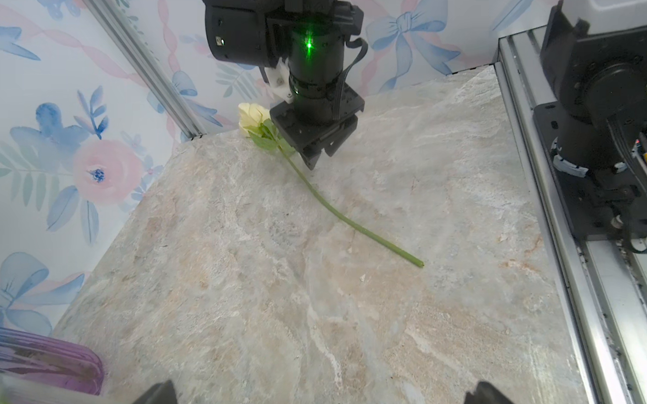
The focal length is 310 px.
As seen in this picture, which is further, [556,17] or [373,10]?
[373,10]

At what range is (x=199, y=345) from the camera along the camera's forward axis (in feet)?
1.22

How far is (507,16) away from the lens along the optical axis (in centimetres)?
53.8

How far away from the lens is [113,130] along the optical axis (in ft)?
2.17

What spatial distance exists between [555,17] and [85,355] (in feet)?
2.02

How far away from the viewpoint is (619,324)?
0.24 meters

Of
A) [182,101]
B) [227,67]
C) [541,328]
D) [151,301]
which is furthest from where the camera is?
[182,101]

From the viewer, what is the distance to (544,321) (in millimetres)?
262

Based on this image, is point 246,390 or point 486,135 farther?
point 486,135

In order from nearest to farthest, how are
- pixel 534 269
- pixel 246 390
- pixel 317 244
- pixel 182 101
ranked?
pixel 534 269 < pixel 246 390 < pixel 317 244 < pixel 182 101

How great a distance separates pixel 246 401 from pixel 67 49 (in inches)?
27.09

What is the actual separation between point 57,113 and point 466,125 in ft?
2.33

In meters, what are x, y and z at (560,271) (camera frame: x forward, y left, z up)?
(0.289, -0.225, -0.062)

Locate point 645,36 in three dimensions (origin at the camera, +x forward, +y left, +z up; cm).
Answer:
(22.7, -22.8, 10.9)

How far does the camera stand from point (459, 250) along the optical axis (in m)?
0.33

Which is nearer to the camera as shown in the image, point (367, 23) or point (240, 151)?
point (367, 23)

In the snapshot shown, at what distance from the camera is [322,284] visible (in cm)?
36.4

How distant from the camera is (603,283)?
0.876ft

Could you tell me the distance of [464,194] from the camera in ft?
1.24

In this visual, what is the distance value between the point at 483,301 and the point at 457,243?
0.07 meters

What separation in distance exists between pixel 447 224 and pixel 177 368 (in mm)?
363

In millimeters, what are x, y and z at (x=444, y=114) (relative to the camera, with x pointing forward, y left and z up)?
(486, -187, 125)

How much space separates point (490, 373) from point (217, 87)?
747mm
